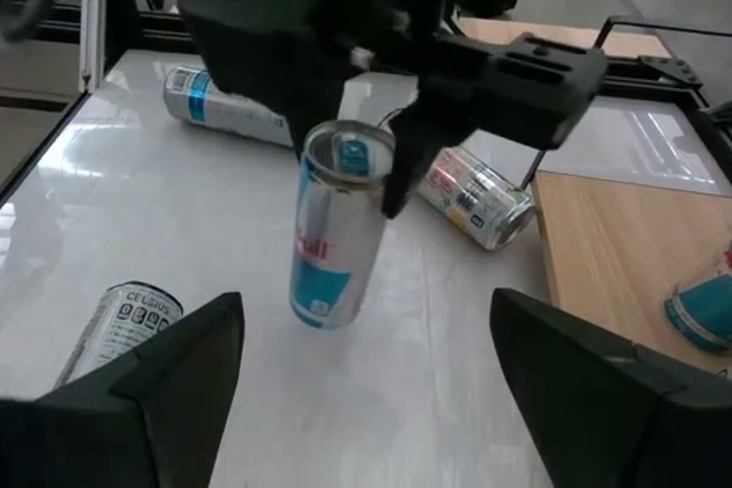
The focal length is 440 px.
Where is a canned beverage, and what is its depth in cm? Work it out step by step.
Pixel: (328, 232)
Endpoints: (296, 221), (384, 228)
Apparent span = √((384 - 296)² + (228 - 221)²) = 88 px
Actual span ≈ 4.9 cm
Distance from the camera = focal length × actual span / apparent span = 440 × 4.9 / 88 = 24.5 cm
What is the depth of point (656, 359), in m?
0.07
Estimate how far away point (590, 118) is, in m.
0.53
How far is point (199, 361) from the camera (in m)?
0.08
